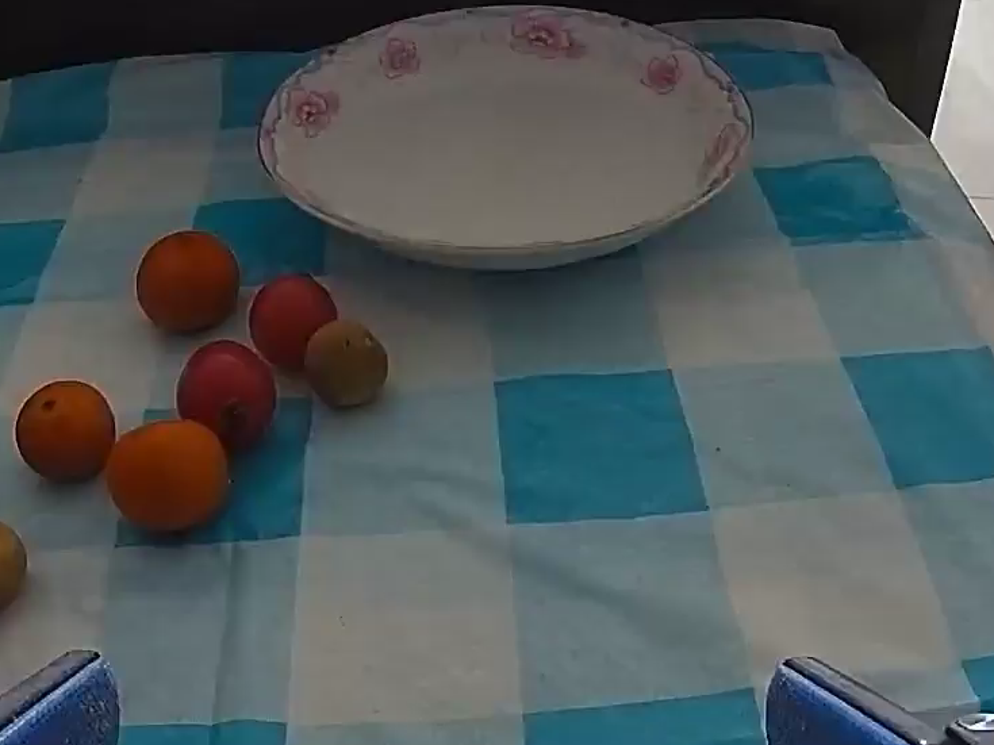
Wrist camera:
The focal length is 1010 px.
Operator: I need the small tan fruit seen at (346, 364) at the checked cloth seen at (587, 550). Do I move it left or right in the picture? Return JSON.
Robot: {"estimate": "right"}
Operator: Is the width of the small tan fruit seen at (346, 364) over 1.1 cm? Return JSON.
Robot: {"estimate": true}
